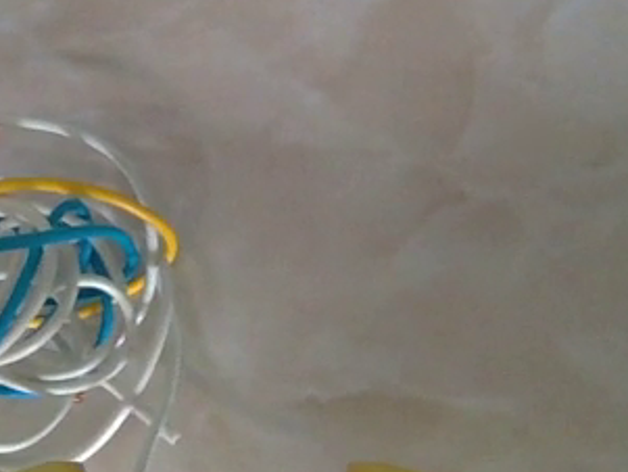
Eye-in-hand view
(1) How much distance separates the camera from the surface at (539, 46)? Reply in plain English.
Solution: Looks like 119 mm.
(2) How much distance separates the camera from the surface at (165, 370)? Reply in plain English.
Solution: Looks like 133 mm.
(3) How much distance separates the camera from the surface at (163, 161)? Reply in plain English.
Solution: Looks like 137 mm.
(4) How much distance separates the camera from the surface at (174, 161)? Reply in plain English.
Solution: Looks like 137 mm.
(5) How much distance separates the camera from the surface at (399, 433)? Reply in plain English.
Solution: Looks like 120 mm.
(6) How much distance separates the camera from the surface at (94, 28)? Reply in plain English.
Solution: Looks like 145 mm.
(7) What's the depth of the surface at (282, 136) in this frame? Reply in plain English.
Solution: Close to 130 mm.
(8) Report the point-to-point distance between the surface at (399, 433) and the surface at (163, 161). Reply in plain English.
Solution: I'd say 58 mm.
